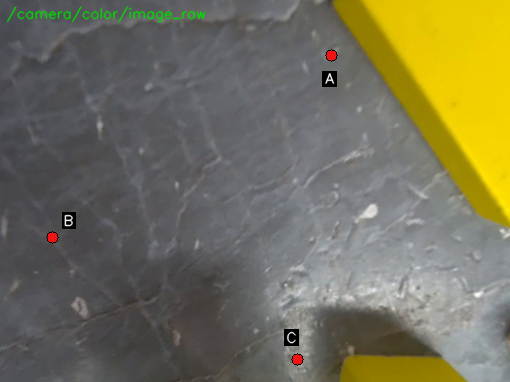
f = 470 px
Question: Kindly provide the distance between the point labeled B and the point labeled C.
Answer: roughly 6.4 centimeters

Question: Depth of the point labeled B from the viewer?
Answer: roughly 10.0 centimeters

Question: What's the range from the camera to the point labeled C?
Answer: roughly 11.4 centimeters

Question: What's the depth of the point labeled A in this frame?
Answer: roughly 10.4 centimeters

